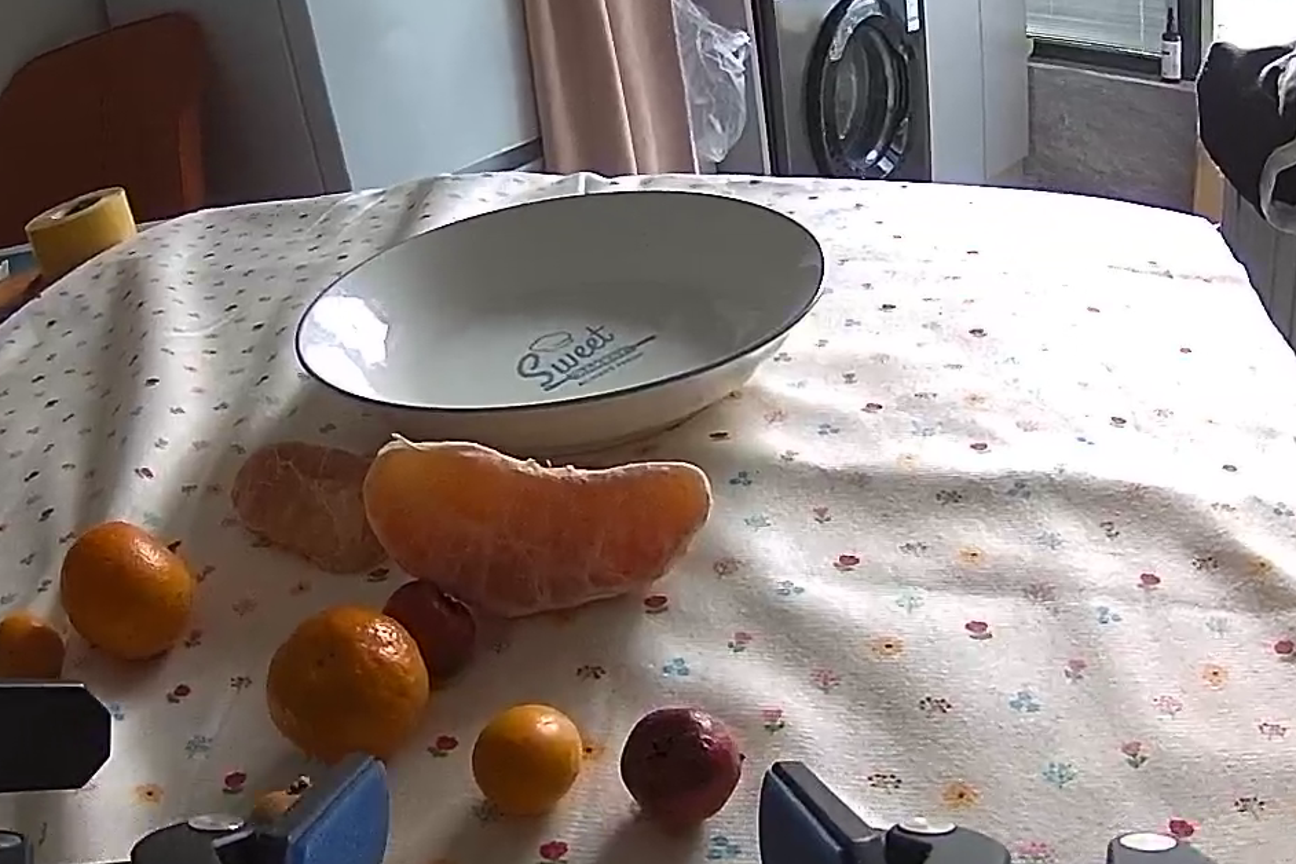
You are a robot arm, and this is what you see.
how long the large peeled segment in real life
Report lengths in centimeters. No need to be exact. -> 9
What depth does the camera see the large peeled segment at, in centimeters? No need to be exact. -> 27
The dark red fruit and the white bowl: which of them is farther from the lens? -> white bowl
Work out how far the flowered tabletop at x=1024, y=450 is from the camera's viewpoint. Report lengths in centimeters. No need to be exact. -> 31
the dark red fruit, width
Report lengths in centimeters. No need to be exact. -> 3
